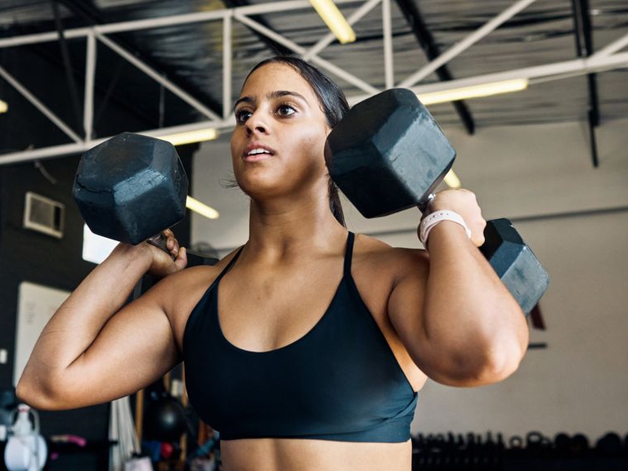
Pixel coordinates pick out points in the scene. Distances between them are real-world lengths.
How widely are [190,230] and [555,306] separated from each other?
15.8ft

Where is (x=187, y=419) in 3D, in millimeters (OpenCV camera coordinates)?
(-1120, 1634, 6890)

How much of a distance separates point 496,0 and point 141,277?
6142 mm

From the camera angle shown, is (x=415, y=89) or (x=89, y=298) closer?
(x=89, y=298)

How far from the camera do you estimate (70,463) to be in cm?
786

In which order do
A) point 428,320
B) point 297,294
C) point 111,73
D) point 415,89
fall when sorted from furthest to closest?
point 111,73
point 415,89
point 297,294
point 428,320

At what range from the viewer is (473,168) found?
9.80m

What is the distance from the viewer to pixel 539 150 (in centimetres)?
957

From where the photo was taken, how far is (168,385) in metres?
9.07

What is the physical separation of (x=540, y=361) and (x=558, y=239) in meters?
1.49

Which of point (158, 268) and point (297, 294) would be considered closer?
point (297, 294)

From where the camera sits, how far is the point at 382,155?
2.67 feet

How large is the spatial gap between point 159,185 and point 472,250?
1.37 ft

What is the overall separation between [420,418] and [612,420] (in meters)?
2.17

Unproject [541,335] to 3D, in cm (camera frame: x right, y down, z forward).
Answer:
(271, 119, 930)

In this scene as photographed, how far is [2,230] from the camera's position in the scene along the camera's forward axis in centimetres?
736

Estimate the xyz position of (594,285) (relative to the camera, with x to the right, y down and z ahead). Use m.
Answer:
(3.31, 0.59, 9.23)

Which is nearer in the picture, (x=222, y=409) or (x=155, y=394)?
(x=222, y=409)

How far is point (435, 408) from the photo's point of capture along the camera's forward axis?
947 cm

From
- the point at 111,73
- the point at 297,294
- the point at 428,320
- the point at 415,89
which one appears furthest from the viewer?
the point at 111,73

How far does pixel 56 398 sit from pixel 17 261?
7.09 metres

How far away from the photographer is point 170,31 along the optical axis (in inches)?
292

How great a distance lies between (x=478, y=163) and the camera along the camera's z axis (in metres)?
9.78
